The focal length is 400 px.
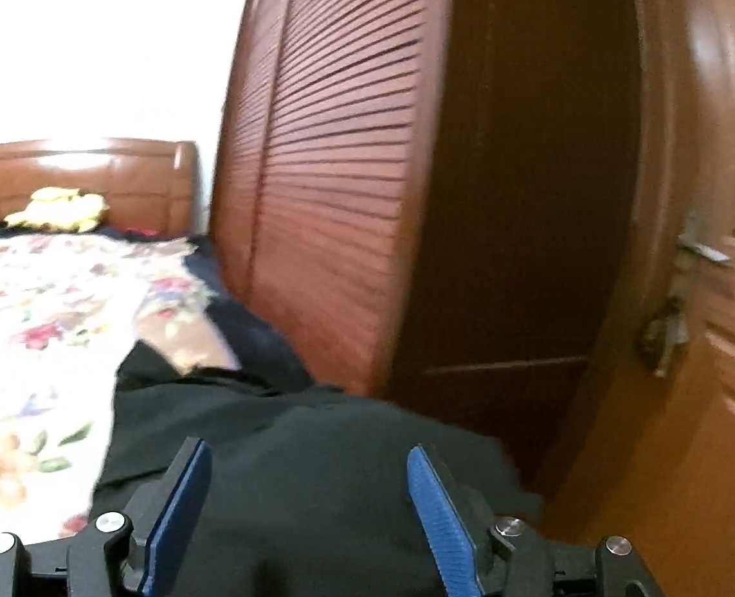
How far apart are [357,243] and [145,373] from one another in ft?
1.115

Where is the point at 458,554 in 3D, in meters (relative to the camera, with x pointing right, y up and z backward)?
(0.021, -0.053, -0.070)

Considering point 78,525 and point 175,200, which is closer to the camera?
point 78,525

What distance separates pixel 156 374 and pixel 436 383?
0.337m

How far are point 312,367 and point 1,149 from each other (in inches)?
79.55

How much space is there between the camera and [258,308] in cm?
96.9

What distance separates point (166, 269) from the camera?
1033 millimetres

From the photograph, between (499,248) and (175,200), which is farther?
(175,200)

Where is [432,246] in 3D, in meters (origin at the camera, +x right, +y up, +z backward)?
(0.073, 0.059, -0.440)

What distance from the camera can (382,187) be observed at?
0.508m

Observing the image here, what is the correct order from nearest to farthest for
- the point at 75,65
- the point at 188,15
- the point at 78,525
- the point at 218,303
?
the point at 78,525 → the point at 218,303 → the point at 75,65 → the point at 188,15

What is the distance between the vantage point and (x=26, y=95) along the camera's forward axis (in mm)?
1270

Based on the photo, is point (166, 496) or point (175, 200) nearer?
point (166, 496)

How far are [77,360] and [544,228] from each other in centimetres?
76.8

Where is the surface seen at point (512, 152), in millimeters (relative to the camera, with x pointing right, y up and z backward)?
(186, 185, -453)

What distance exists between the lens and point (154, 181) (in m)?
1.709

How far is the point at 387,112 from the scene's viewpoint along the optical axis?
0.496 meters

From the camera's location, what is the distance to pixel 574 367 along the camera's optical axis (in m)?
0.676

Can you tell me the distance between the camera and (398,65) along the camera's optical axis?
0.474 metres

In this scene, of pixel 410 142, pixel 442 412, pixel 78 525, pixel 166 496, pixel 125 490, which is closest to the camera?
pixel 166 496

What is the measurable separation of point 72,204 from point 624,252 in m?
1.953

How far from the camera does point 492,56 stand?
0.399 meters

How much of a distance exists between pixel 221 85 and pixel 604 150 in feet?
6.321
